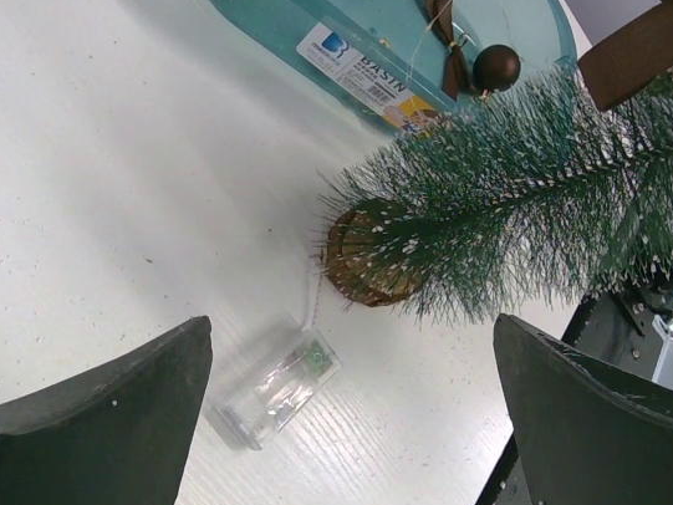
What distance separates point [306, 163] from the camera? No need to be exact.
The depth of point [306, 163] is 37 cm.
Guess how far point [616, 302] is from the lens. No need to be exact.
The camera sees point [616, 302] at a depth of 54 cm.
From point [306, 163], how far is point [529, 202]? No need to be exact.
In the real scene, point [306, 163] and point [529, 202] are separated by 18 cm, point to point.
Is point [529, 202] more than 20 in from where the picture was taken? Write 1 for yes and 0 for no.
0
